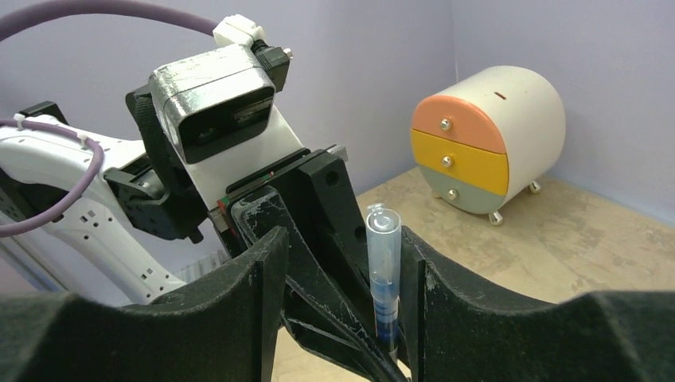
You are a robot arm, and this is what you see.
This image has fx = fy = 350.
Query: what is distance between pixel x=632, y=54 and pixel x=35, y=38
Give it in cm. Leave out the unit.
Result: 93.6
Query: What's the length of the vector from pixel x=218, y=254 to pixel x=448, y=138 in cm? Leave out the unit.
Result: 58.5
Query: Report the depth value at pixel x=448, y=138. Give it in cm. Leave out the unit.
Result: 62.1
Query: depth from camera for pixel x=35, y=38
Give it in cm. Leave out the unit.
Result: 53.5
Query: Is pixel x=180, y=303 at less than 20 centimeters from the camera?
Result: Yes
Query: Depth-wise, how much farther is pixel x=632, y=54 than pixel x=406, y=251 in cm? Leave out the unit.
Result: 41.0
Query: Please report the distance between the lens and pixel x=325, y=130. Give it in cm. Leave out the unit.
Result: 81.1
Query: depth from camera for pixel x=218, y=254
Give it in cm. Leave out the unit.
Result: 82.6
